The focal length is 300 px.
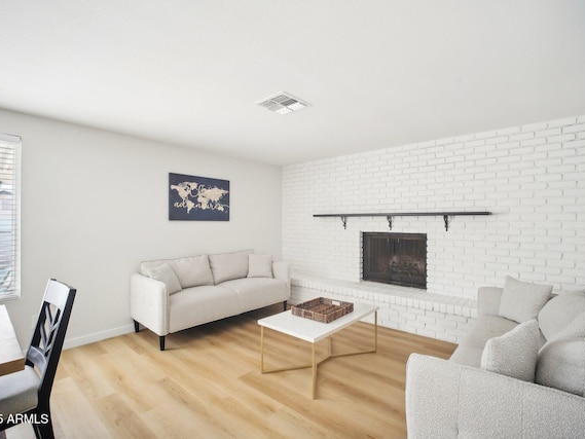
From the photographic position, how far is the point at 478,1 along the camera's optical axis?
4.48ft

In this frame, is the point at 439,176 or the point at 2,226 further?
the point at 439,176

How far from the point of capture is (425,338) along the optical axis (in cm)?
340

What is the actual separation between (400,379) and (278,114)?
258cm

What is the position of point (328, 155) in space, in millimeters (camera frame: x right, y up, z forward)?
(562, 987, 4603)

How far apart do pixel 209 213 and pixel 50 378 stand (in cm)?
305

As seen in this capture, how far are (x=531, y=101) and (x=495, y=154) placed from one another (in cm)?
85

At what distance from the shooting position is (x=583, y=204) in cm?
276

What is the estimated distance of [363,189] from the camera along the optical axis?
14.3ft

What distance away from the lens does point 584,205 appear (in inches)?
109

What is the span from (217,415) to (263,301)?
2.02 meters

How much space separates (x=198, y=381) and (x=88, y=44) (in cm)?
249

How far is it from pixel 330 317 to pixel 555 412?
5.45ft

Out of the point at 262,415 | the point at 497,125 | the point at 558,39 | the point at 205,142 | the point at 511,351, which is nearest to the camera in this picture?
the point at 511,351

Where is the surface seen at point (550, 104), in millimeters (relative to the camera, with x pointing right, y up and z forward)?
(2241, 1000, 2513)

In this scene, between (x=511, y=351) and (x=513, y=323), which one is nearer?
(x=511, y=351)

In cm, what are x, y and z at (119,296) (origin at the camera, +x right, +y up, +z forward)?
(-200, -90, 356)

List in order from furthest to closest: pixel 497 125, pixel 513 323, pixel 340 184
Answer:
pixel 340 184 > pixel 497 125 > pixel 513 323

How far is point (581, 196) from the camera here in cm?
277

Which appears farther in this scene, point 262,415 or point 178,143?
point 178,143

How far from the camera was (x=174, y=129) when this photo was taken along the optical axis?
3.33 metres

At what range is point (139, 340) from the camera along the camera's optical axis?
3379 mm

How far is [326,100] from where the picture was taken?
2518 mm
